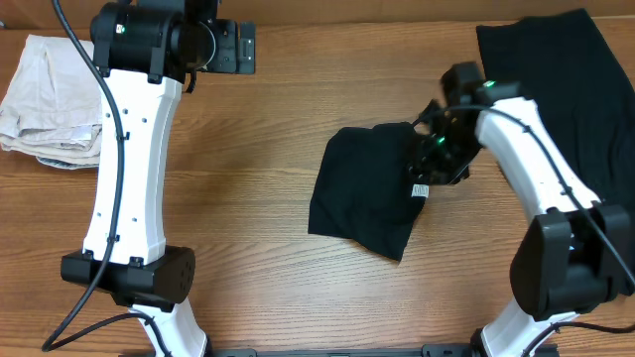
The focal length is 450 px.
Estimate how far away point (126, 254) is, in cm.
41.9
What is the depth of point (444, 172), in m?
0.744
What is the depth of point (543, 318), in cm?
50.8
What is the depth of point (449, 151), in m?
0.710
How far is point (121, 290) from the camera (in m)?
0.487
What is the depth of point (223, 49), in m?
0.583
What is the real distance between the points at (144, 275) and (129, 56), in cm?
20.0
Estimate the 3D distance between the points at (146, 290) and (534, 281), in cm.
39.4
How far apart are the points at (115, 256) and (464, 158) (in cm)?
52.1
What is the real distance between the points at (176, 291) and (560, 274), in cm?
39.9
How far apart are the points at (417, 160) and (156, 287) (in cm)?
46.6
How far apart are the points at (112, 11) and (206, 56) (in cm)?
13.9
